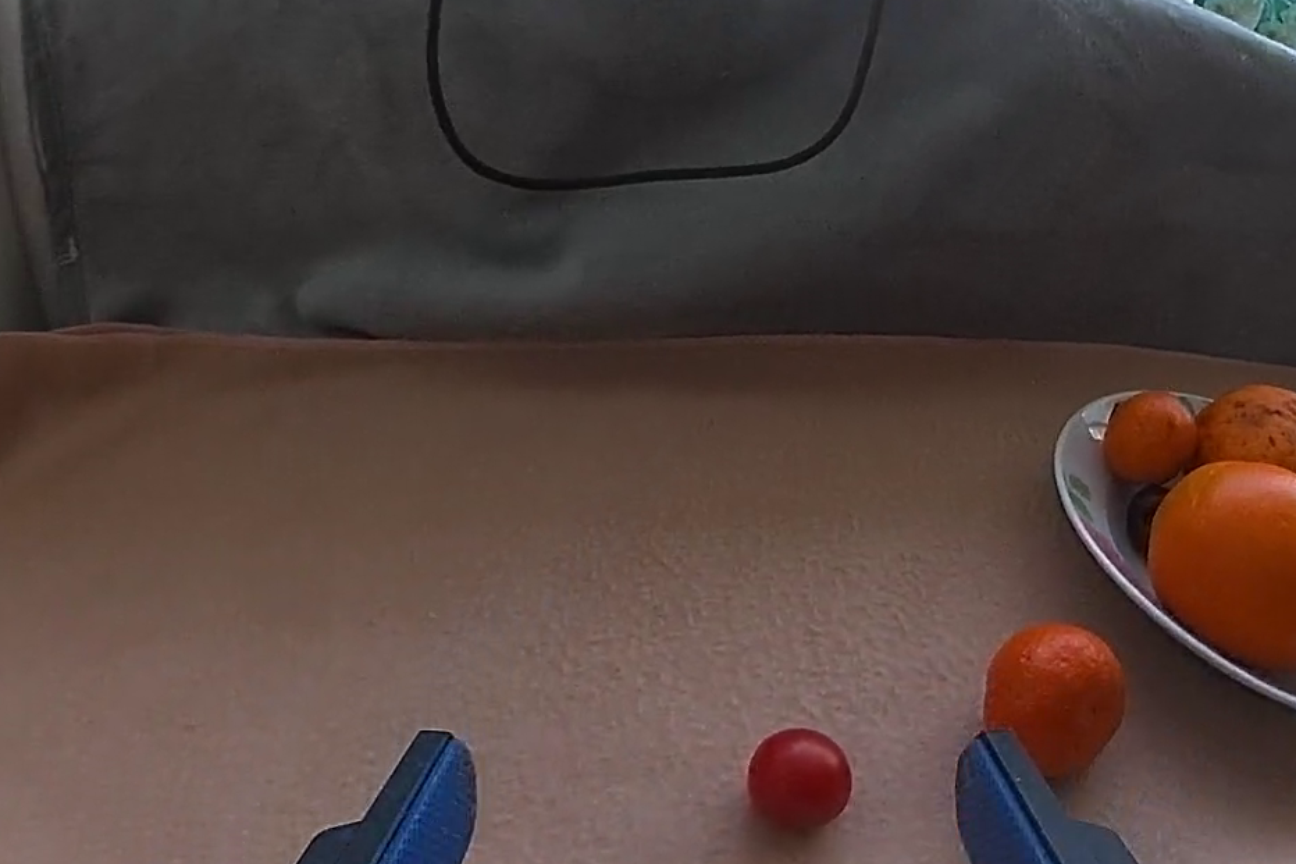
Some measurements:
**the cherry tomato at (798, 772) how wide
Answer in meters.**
0.024 m

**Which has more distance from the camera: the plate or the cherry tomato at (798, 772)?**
the plate

